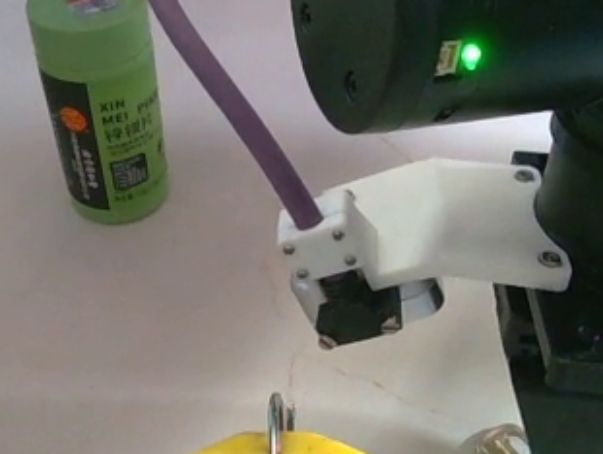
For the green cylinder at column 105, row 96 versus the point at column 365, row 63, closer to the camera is the point at column 365, row 63.
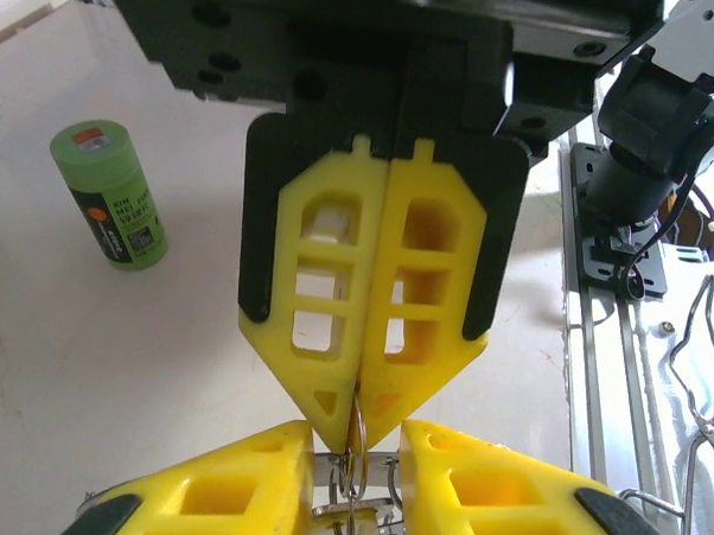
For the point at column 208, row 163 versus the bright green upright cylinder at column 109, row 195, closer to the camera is the bright green upright cylinder at column 109, row 195.
